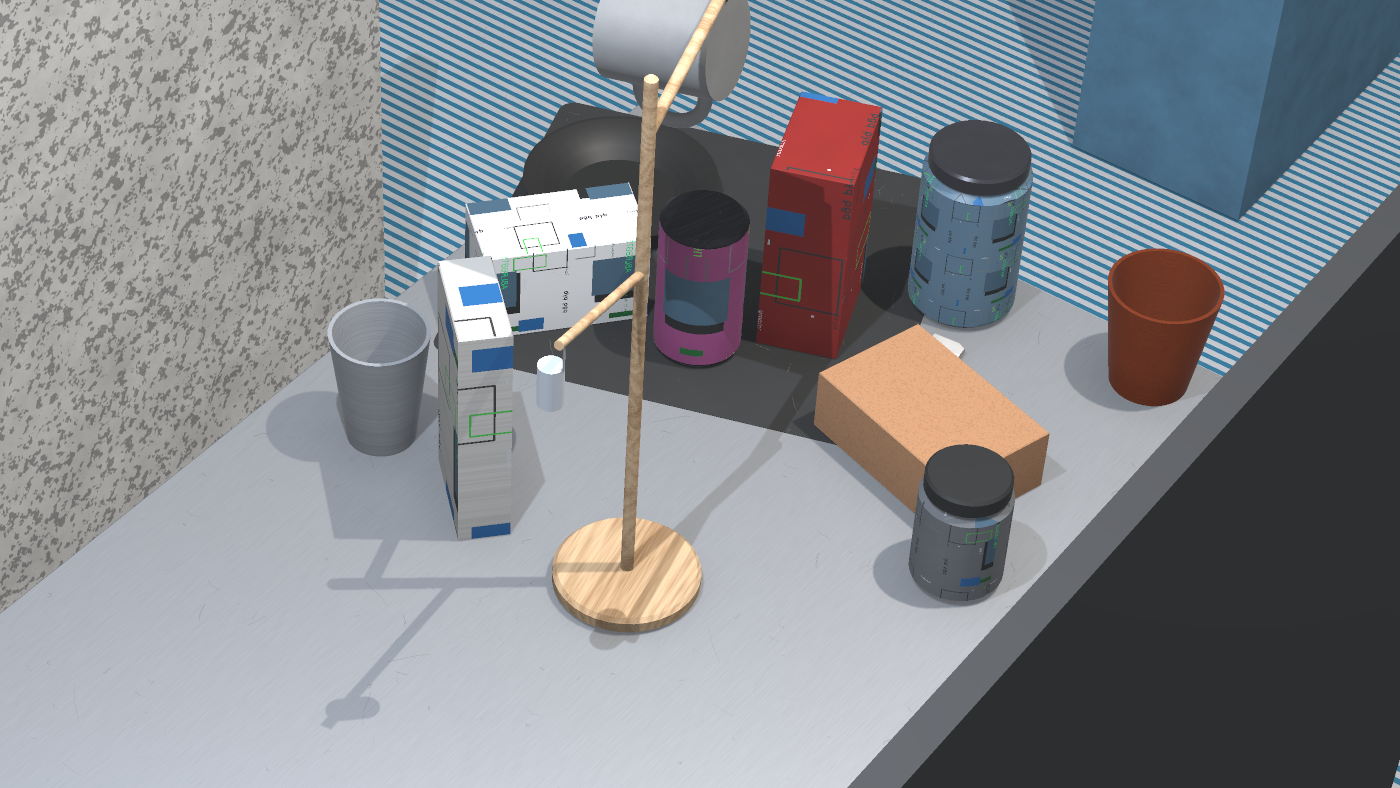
(1) Along the viewing direction, how far away is the spot at pixel (x=969, y=565)?
Solution: Roughly 2.21 m
(2) Camera-wise, the mug at pixel (x=662, y=43) or the jar at pixel (x=970, y=223), which is closer?
Solution: The mug
(3) From where this photo was taken, how far away is the can at pixel (x=700, y=277)?
Solution: Roughly 2.34 m
(4) Checking: how far is the mug at pixel (x=662, y=43) from the can at pixel (x=700, y=277)?
Solution: Roughly 0.33 m
(5) Which one is less deep in the scene, the spot at pixel (x=402, y=276) or the spot at pixel (x=829, y=200)?
Solution: The spot at pixel (x=829, y=200)
